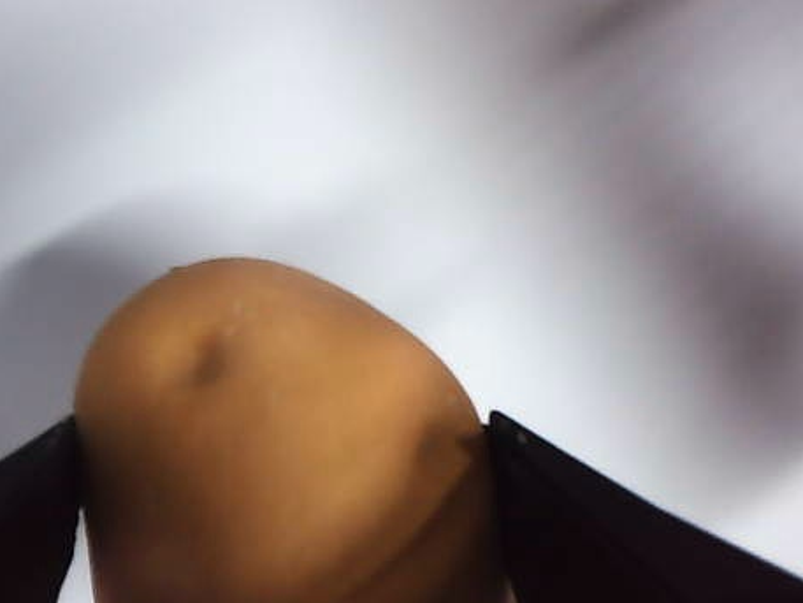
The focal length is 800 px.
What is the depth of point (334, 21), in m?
0.238
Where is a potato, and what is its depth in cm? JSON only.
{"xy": [290, 515], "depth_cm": 10.0}
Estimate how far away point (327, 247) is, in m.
0.232
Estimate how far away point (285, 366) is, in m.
0.109
